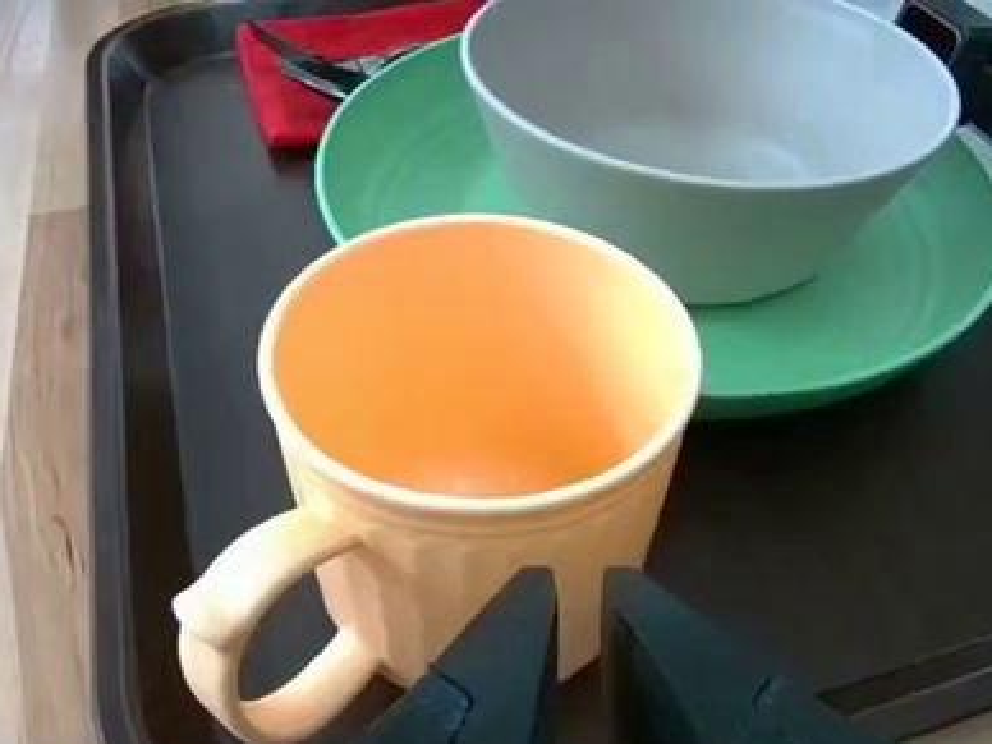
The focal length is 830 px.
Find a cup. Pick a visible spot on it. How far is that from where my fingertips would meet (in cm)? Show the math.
Where the fingertips would meet: at (588, 611), depth ≈ 11.0 cm
Cup: at (481, 346), depth ≈ 20.9 cm
Ahead = object depth - fingertip depth = 20.9 - 11.0 = 9.9 cm
Right of the fingertips ≈ -1.8 cm
Down from the fingertips ≈ -4.9 cm
Total distance = √(ahead² + right² + down²) = √(9.9² + (-1.8)² + (-4.9)²) = 11.2 cm
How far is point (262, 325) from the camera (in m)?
0.306
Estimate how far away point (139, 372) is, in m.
0.273
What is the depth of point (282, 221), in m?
0.349
